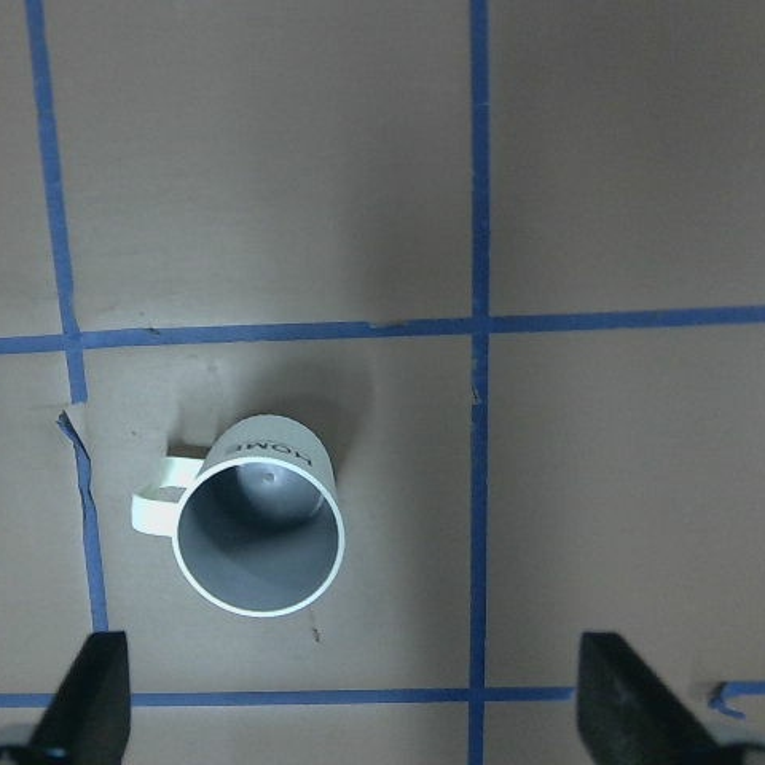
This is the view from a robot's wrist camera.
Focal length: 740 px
### Compute the distance between the fingertips and the cup near 249,517. Report lengths in inches.
11.6 in

